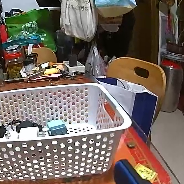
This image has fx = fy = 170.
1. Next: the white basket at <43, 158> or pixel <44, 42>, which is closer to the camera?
The white basket at <43, 158>
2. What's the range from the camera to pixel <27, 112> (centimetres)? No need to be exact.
44 cm
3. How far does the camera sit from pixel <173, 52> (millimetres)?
2138 mm
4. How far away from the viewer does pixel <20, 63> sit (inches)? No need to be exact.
34 in
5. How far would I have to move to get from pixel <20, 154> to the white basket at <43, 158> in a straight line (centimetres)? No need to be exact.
4 cm
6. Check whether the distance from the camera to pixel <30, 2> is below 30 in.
No
